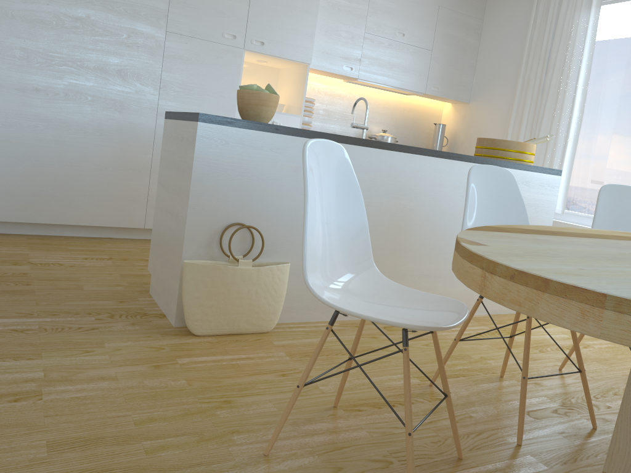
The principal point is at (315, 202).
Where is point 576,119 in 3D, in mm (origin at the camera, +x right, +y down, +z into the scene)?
(2171, -690, 4538)

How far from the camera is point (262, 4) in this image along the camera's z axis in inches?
167

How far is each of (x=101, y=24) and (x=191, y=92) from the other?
0.75m

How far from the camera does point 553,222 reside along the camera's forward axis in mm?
4651

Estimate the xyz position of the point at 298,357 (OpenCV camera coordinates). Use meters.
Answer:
(-0.07, 0.65, 2.27)

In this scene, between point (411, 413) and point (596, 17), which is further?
point (596, 17)

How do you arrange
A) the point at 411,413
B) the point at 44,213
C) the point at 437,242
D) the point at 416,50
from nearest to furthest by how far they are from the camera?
the point at 411,413 → the point at 437,242 → the point at 44,213 → the point at 416,50

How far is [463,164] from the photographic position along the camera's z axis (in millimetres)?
3087

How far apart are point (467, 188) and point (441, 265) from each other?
1072 millimetres

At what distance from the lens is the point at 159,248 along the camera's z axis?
2.74 meters

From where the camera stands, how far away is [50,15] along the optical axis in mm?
3569

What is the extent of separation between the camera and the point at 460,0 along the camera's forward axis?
5.41 metres

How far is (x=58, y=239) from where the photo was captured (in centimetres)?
377

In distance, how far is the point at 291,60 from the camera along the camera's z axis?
446 cm

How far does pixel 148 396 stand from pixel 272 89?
148 centimetres

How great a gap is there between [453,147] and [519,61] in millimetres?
1099

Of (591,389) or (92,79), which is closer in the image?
(591,389)

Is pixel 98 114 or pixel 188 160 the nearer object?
pixel 188 160

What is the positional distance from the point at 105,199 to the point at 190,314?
193cm

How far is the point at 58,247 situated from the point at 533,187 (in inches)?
120

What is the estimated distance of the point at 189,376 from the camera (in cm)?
195

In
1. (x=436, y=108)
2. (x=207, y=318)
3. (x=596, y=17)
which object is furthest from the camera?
(x=436, y=108)

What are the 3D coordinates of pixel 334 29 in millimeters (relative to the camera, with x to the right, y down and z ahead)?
(171, -1517, 4802)
